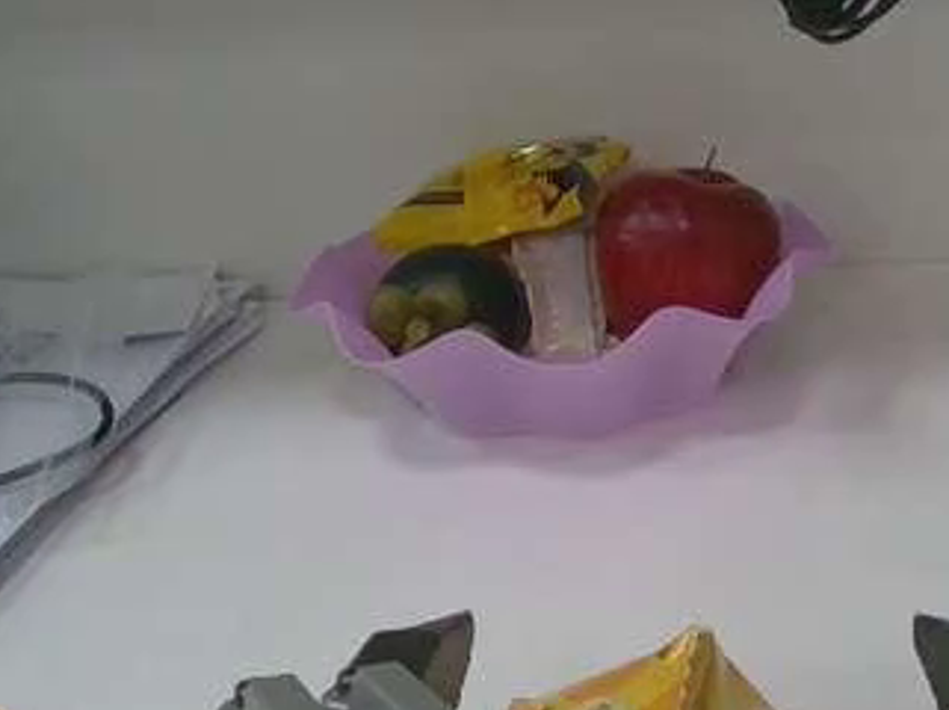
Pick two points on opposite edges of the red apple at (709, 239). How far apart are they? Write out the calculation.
Actual span ≈ 7.4 cm
Edge pixels: (598, 259), (779, 227)
Span in the image = √((779 - 598)² + (259 - 227)²) = 184 px
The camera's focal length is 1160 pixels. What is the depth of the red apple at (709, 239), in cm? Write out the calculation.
Distance = focal length × actual span / span in the image = 1160 × 7.4 / 184 = 46.7 cm
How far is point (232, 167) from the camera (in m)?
0.591
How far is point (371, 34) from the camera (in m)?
0.559
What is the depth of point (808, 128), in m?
0.570
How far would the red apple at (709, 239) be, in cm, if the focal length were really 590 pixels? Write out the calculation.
Distance = focal length × actual span / span in the image = 590 × 7.4 / 184 = 23.7 cm
